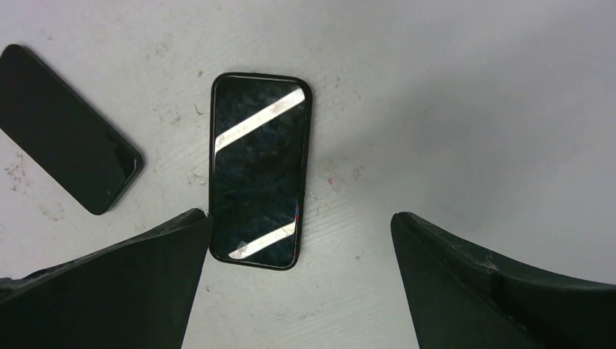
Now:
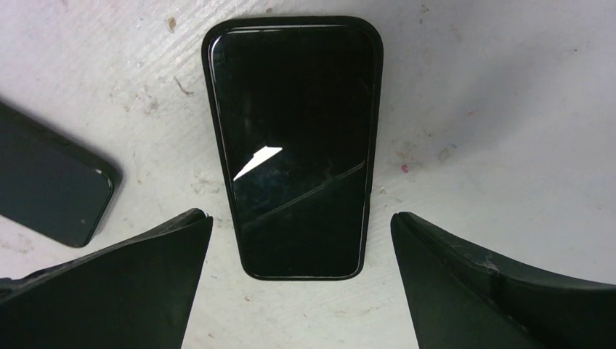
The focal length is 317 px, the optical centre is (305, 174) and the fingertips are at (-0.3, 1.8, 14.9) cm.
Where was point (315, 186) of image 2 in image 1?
[267, 182]
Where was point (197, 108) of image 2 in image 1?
[203, 124]
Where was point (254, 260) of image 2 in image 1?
[218, 242]
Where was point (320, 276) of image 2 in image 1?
[265, 264]
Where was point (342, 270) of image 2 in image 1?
[282, 261]
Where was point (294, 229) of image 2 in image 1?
[250, 216]
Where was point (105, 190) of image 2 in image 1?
[130, 168]
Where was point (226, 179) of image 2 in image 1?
[210, 175]
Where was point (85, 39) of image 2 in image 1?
[151, 77]
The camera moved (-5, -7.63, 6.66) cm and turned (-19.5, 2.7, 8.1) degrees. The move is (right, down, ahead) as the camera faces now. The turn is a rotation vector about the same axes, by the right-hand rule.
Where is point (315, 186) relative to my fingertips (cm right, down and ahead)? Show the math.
Match in image 1: (267, 182)
Lens distortion: small
Without the rotation = (267, 182) rotated by (19.5, -2.7, -8.1) degrees = (243, 78)
Disparity in y = 78 - 186 = -108 px
Pixels from centre = 78 - 174 = -96 px
Depth = (focal length · move down - pixels from centre · move ahead) / disparity = (317 · (-7.63) - (-96) · 6.66) / (-108) = (-2418.71 - (-639.36)) / (-108) = -1779.35 / (-108) = 16.5 cm
Right of the camera = (x - centre x) · depth / focal length = (315 - 305) · 16.5 / 317 = 0.5 cm
Down from the camera = (y - centre y) · depth / focal length = (186 - 174) · 16.5 / 317 = 0.6 cm
Offset = (right, down, depth) - fingertips = (0.5, 0.6, 16.5) - (-0.3, 1.8, 14.9) = (0.8, -1.2, 1.6) cm
Between the fingers? no
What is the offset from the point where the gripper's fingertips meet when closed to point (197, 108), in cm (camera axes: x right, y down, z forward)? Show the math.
Match in image 1: (203, 124)
Lens distortion: small
Without the rotation = (203, 124) rotated by (19.5, -2.7, -8.1) degrees = (158, 20)
Disparity in y = 20 - 108 = -88 px
Pixels from centre = 20 - 174 = -154 px
Depth = (focal length · move down - pixels from centre · move ahead) / disparity = (317 · (-7.63) - (-154) · 6.66) / (-88) = (-2418.71 - (-1025.64)) / (-88) = -1393.07 / (-88) = 15.8 cm
Right of the camera = (x - centre x) · depth / focal length = (197 - 305) · 15.8 / 317 = -5.4 cm
Down from the camera = (y - centre y) · depth / focal length = (108 - 174) · 15.8 / 317 = -3.3 cm
Offset = (right, down, depth) - fingertips = (-5.4, -3.3, 15.8) - (-0.3, 1.8, 14.9) = (-5.1, -5.1, 0.9) cm
Between the fingers? no
